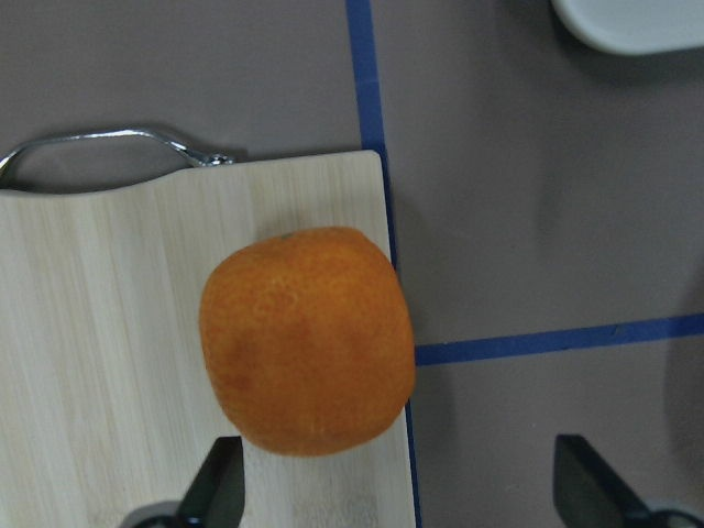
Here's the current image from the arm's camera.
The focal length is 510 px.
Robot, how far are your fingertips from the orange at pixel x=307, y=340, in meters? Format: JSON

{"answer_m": 0.046}

